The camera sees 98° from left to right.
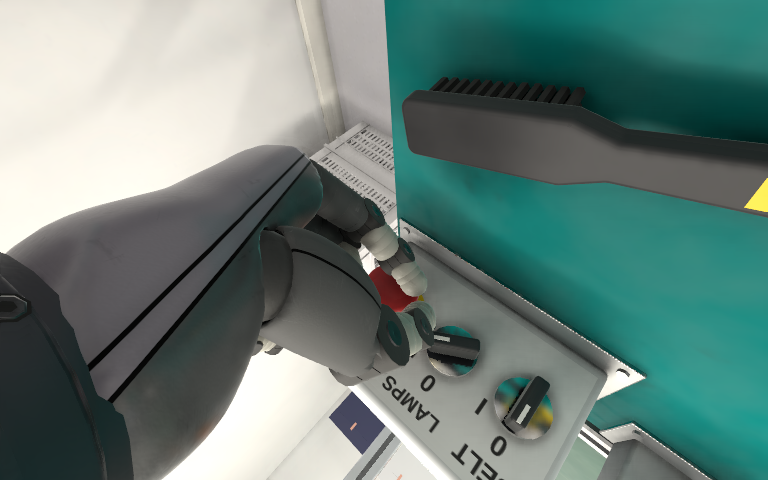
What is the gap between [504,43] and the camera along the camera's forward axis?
11.8 centimetres

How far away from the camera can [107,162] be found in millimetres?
1003

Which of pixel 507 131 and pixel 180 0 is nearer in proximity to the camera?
pixel 507 131

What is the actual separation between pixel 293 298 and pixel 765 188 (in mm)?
113

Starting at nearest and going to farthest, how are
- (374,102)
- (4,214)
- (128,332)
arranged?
(128,332) → (4,214) → (374,102)

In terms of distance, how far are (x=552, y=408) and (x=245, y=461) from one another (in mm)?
3526

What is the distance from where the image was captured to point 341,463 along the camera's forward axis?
3.59 meters

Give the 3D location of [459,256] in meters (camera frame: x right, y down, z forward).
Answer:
(0.051, 0.011, 0.226)

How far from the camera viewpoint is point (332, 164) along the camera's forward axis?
4.836 feet

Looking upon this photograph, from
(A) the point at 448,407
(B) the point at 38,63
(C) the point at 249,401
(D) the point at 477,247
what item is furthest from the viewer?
(C) the point at 249,401

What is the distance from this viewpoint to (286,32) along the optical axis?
1.20 metres

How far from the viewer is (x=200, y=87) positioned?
1085mm

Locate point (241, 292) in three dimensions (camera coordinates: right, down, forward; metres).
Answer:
(-0.026, 0.010, 0.061)

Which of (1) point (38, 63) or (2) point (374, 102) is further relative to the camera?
(2) point (374, 102)

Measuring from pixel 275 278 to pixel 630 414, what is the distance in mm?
246

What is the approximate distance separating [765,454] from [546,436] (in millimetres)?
94

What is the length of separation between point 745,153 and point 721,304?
0.246 feet

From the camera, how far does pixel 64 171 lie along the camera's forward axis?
0.94 meters

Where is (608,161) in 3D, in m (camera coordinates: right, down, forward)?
(0.064, -0.022, 0.095)

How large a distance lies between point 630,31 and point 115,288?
13.2 centimetres

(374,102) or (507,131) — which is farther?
(374,102)

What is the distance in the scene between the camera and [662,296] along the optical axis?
0.14m

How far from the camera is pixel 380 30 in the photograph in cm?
111.9
